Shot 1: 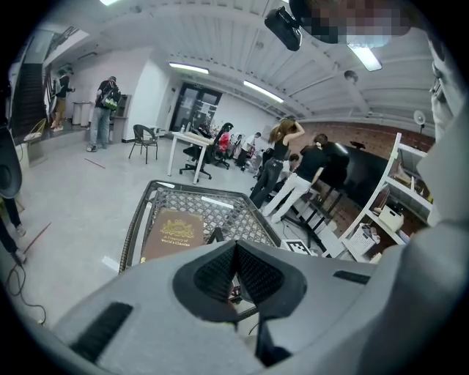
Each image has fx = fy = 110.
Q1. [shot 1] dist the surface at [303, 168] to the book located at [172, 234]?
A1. About 1.78 m.

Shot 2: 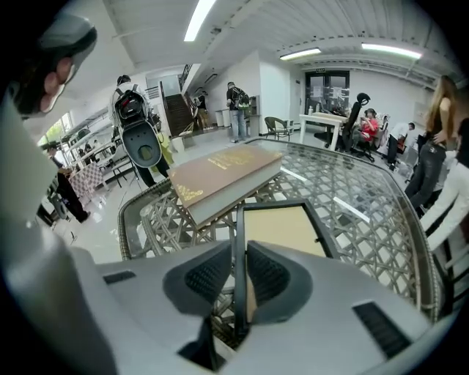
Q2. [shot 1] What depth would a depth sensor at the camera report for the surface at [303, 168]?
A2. The camera is 1.49 m from the surface at [303, 168].

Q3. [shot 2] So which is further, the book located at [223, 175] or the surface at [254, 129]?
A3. I think the surface at [254, 129].

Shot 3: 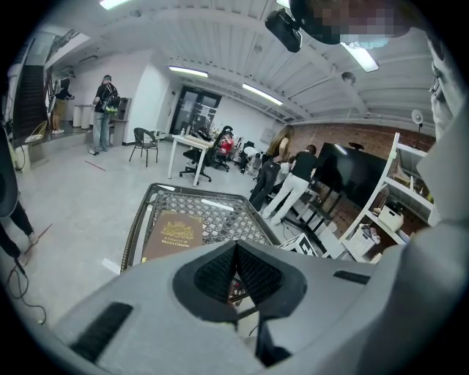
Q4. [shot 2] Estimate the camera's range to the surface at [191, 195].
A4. Looks like 0.14 m.

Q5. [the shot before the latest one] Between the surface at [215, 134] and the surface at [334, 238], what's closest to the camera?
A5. The surface at [334, 238] is in front.

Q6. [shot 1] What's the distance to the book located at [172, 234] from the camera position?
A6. Looks like 0.27 m.

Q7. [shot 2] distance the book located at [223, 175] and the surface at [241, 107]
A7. They're about 2.94 m apart.

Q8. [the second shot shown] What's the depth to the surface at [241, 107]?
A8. The surface at [241, 107] sits about 2.39 m away.

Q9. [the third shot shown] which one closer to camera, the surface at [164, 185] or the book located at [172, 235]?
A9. The book located at [172, 235] is closer to the camera.

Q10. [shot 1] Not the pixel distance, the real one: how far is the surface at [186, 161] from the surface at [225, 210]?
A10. 2.47 m

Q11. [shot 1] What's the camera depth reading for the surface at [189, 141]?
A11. About 1.56 m from the camera.

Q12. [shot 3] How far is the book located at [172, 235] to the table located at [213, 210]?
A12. Roughly 0.28 m.

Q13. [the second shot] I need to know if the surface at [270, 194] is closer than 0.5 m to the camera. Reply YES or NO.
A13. YES.

